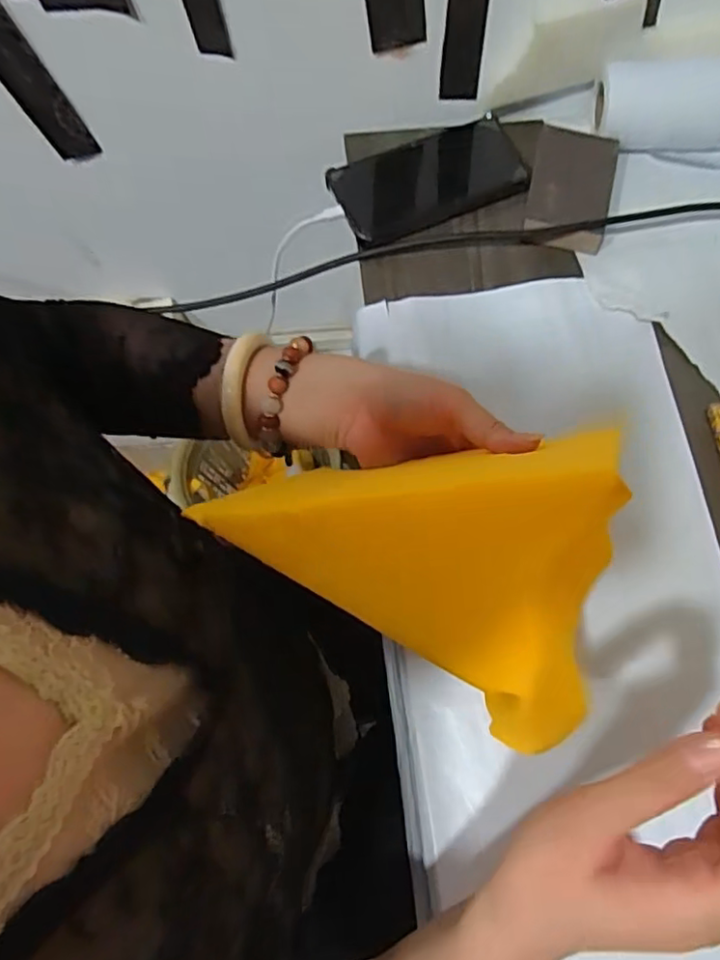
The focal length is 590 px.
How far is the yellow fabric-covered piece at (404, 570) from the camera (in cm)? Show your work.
Edges: (189, 508), (625, 505)
Real span parallel to the image plane ≈ 19.6 cm
Span in pixels = √((625 - 189)² + (508 - 505)²) = 436 px
Distance = focal length × real span / span in pixels = 590 × 19.6 / 436 = 26.5 cm
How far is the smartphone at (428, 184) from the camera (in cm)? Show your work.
Edges: (344, 213), (517, 148)
Real span parallel to the image plane ≈ 16.4 cm
Span in pixels = √((517 - 344)² + (213 - 148)²) = 185 px
Distance = focal length × real span / span in pixels = 590 × 16.4 / 185 = 52.3 cm
